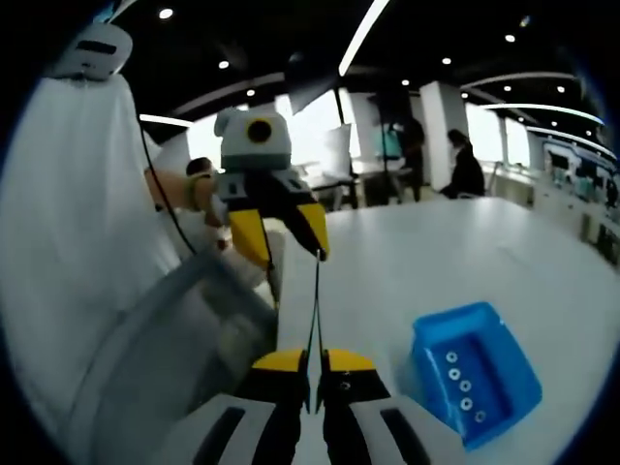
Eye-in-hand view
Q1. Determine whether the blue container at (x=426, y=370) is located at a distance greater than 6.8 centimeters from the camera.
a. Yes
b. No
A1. a. Yes

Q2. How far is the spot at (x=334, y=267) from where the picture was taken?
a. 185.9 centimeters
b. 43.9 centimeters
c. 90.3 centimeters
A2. b. 43.9 centimeters

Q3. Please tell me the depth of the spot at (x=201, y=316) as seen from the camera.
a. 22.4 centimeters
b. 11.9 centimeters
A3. a. 22.4 centimeters

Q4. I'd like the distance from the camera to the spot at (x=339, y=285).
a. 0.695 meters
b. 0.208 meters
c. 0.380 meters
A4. c. 0.380 meters

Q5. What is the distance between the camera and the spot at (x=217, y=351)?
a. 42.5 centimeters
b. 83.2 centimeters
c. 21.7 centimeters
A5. c. 21.7 centimeters

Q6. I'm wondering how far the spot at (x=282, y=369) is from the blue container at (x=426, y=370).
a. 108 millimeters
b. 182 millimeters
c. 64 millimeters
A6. b. 182 millimeters

